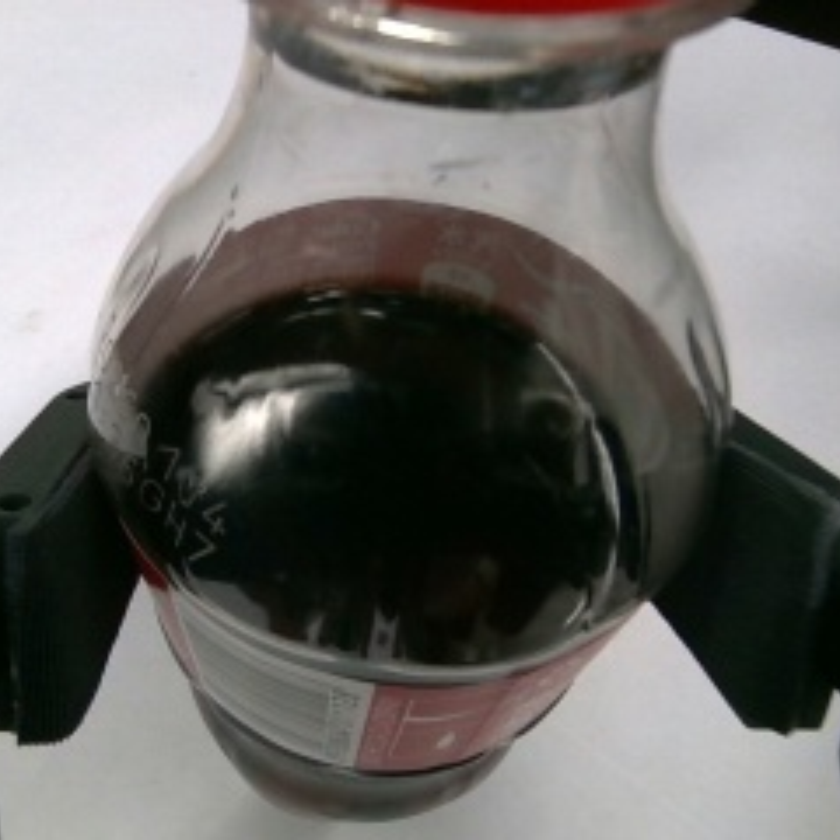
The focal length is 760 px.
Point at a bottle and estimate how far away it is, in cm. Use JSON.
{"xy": [411, 411], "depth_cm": 6.8}
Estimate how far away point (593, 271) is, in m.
0.069
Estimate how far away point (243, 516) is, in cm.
7.1
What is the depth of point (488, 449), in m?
0.069
